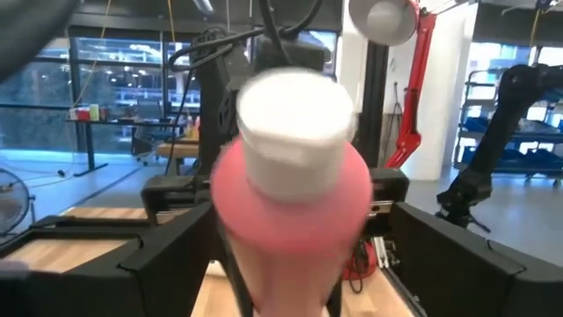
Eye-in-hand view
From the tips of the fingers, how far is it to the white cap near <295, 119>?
55 mm
